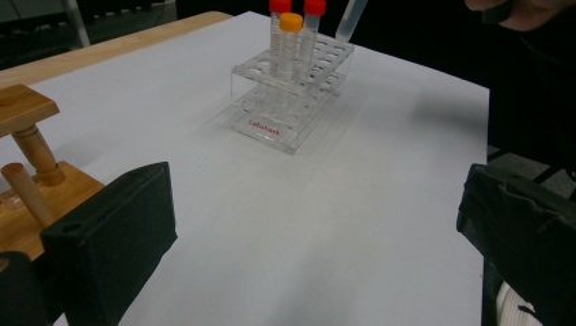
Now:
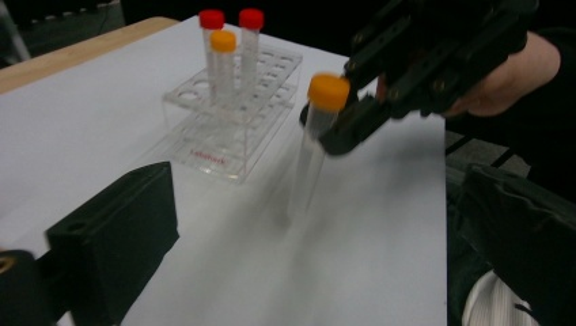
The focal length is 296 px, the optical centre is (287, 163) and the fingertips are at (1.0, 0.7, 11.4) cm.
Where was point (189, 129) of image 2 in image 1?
[249, 102]
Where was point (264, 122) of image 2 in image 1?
[315, 103]
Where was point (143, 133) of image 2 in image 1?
[206, 105]
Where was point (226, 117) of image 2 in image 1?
[288, 88]
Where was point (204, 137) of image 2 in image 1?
[262, 110]
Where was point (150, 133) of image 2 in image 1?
[211, 106]
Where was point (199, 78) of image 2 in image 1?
[261, 57]
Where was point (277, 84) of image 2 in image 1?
[331, 69]
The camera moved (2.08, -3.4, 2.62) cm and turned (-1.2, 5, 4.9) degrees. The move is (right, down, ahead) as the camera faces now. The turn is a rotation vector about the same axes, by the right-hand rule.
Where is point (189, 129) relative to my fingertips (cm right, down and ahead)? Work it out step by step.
Match in image 1: (249, 102)
Lens distortion: small
Without the rotation = (249, 102) rotated by (1.2, -5, -4.9) degrees = (217, 99)
Disparity in y = 99 − 129 = -30 px
Pixels from centre = 99 − 163 = -64 px
Depth = (focal length × move down − pixels from centre × move ahead) ÷ disparity = (296 × (-3.4) − (-64) × 2.62) ÷ (-30) = (-1006.4 − (-167.68)) ÷ (-30) = -838.72 ÷ (-30) = 28.0 cm
Right of the camera = (x − centre x) × depth ÷ focal length = (189 − 287) × 28.0 ÷ 296 = -9.3 cm
Down from the camera = (y − centre y) × depth ÷ focal length = (129 − 163) × 28.0 ÷ 296 = -3.2 cm
From the fingertips = (right, down, depth) − fingertips = (-9.3, -3.2, 28.0) − (1.0, 0.7, 11.4) = (-10.3, -3.9, 16.6) cm
Between the fingers? no
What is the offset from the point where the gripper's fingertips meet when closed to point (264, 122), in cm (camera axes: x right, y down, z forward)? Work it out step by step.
Match in image 1: (315, 103)
Lens distortion: small
Without the rotation = (315, 103) rotated by (1.2, -5, -4.9) degrees = (284, 96)
Disparity in y = 96 − 122 = -26 px
Pixels from centre = 96 − 163 = -67 px
Depth = (focal length × move down − pixels from centre × move ahead) ÷ disparity = (296 × (-3.4) − (-67) × 2.62) ÷ (-26) = (-1006.4 − (-175.54)) ÷ (-26) = -830.86 ÷ (-26) = 32.0 cm
Right of the camera = (x − centre x) × depth ÷ focal length = (264 − 287) × 32.0 ÷ 296 = -2.5 cm
Down from the camera = (y − centre y) × depth ÷ focal length = (122 − 163) × 32.0 ÷ 296 = -4.4 cm
From the fingertips = (right, down, depth) − fingertips = (-2.5, -4.4, 32.0) − (1.0, 0.7, 11.4) = (-3.5, -5.1, 20.6) cm
Between the fingers? no
